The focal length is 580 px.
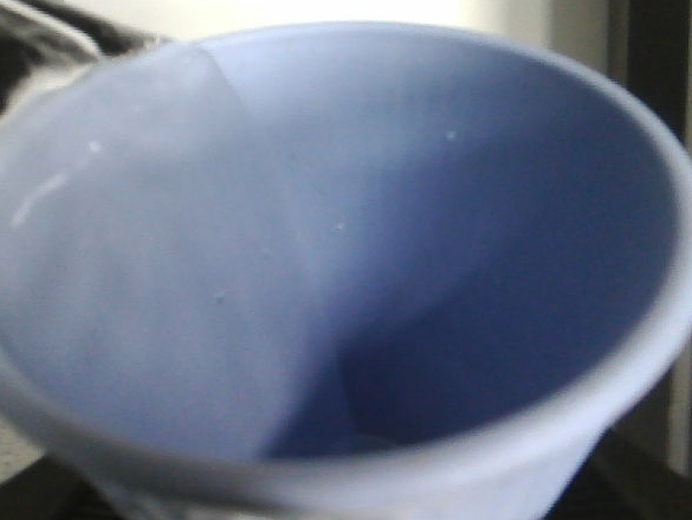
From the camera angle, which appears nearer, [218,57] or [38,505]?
[38,505]

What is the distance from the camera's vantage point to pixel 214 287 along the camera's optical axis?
12.0 cm

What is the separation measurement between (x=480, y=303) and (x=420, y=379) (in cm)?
3.0

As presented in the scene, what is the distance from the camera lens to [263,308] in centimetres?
13.0

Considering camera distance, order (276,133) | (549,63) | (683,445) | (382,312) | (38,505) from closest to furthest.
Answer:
(38,505) < (549,63) < (276,133) < (382,312) < (683,445)

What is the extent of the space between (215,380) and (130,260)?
3.4 cm

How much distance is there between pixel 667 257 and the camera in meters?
0.07

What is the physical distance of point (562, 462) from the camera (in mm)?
63

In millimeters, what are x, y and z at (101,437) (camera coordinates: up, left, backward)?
(-16, 22, -53)

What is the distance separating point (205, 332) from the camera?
0.390 ft

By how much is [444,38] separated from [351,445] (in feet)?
0.34

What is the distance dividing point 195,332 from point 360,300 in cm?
4.0

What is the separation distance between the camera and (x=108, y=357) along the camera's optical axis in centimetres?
9.4

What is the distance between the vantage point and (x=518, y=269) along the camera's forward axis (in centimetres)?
11.0

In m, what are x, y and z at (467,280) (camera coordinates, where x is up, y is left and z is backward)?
(-0.004, -0.026, -0.123)

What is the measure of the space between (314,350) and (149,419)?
1.88 inches

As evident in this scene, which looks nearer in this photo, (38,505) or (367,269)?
(38,505)

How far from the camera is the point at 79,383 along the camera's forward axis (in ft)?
0.28

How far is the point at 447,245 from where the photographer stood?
0.405ft

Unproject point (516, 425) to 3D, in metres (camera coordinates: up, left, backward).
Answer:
(-0.015, -0.015, -0.051)

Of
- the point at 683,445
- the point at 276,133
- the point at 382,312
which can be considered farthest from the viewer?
the point at 683,445

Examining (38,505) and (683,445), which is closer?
(38,505)

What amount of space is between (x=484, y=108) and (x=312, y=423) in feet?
0.29
